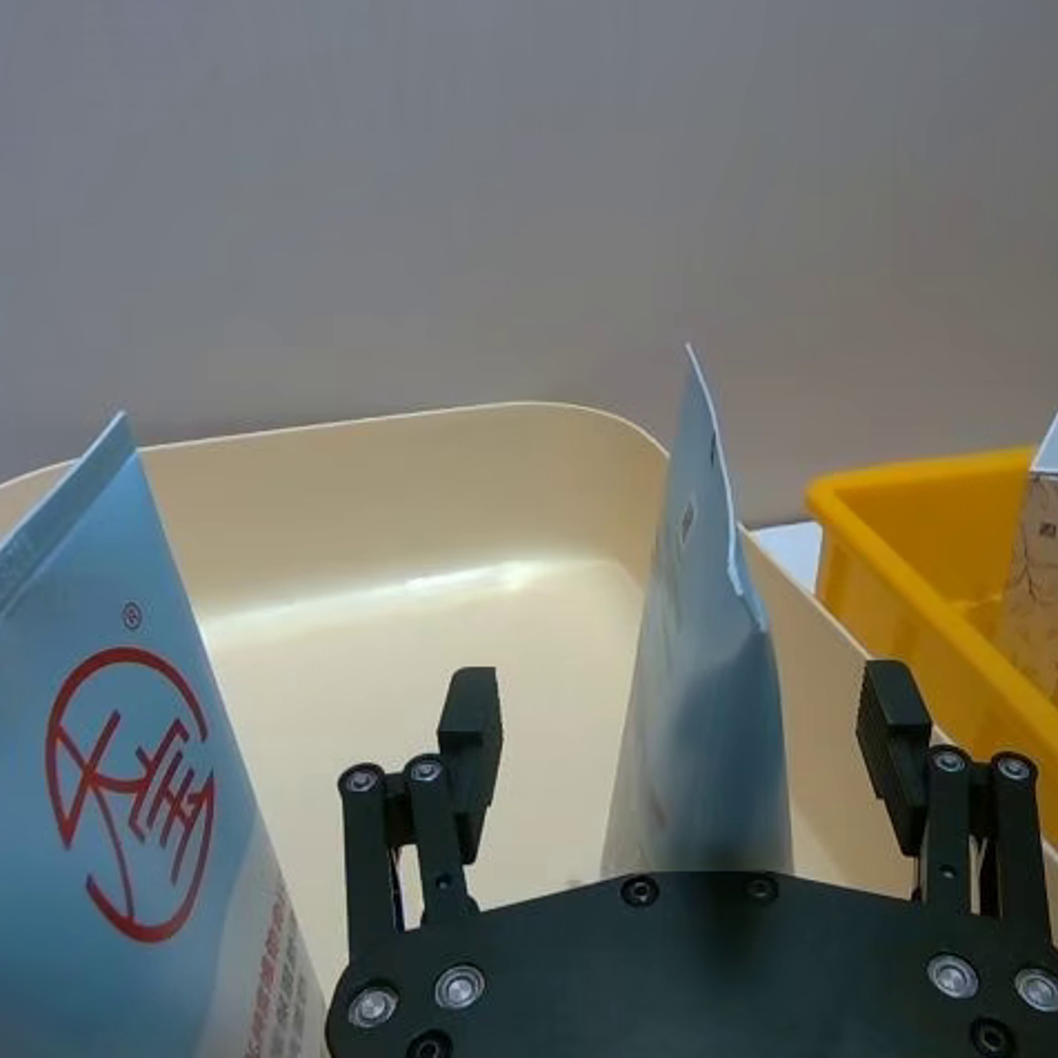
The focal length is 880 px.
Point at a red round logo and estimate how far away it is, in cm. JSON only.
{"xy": [127, 730], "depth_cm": 11.3}
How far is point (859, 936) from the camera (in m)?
0.127
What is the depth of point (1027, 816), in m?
0.147
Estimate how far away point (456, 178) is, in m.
0.324
